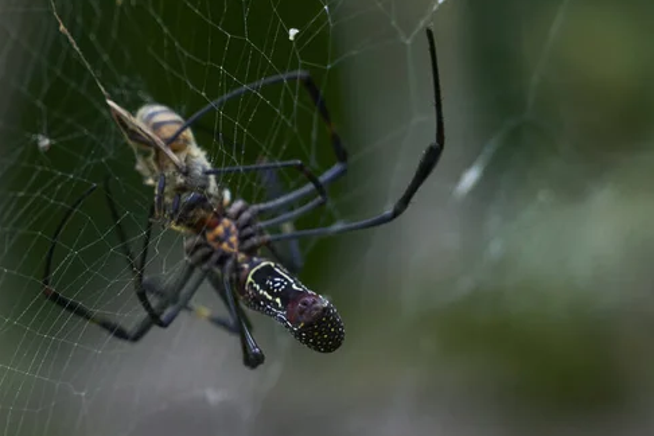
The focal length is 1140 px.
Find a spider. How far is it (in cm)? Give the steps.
Location: (232, 226)
Edges: (46, 271), (429, 174)
Size in the image = sqrt((429 - 46)^2 + (271 - 174)^2) = 395 px
Physical size: about 5.0 cm
Depth = focal length * physical size / size in the image = 1140 * 5.0 / 395 = 14.4 cm
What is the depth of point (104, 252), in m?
0.125
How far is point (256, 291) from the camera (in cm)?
14.7
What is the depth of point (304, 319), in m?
0.138
